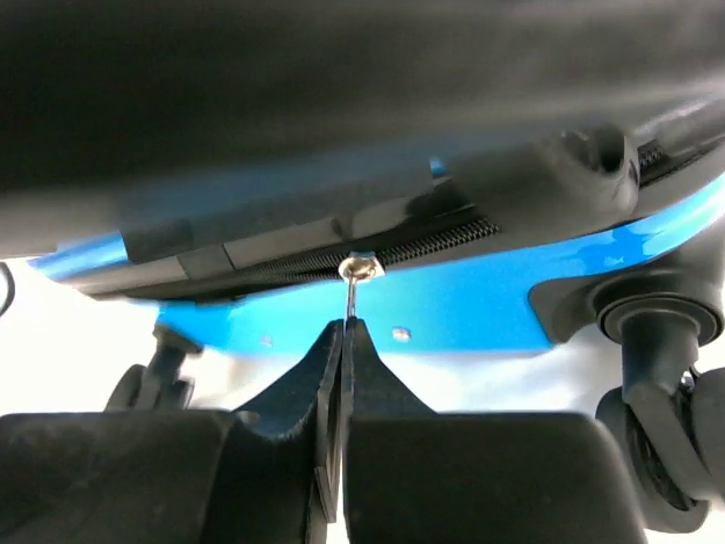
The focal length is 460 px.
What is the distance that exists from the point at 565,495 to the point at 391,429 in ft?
0.039

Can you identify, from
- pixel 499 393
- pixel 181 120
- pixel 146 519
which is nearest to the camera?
pixel 146 519

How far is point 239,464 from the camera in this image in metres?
0.039

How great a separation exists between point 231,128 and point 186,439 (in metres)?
0.061

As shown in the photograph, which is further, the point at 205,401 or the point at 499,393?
the point at 205,401

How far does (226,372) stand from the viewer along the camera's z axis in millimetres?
360

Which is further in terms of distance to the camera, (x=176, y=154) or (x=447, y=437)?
(x=176, y=154)

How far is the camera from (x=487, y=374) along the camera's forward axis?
0.253 m

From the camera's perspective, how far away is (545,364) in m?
0.240

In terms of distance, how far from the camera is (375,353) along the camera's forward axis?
11.5 centimetres

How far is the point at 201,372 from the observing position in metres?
0.371

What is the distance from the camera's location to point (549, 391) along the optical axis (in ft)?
0.756

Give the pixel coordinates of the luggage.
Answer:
[452, 307]

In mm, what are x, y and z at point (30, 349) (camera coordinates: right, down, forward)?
(-440, 103, 596)

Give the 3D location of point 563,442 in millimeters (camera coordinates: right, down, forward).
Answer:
(14, 12, 32)

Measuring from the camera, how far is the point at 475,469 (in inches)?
1.22
